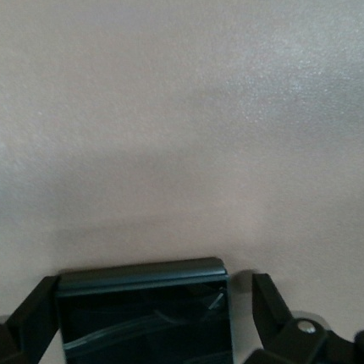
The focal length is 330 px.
the black phone at (144,313) in-plane TCP correction: Left by 0.4 cm and down by 0.1 cm
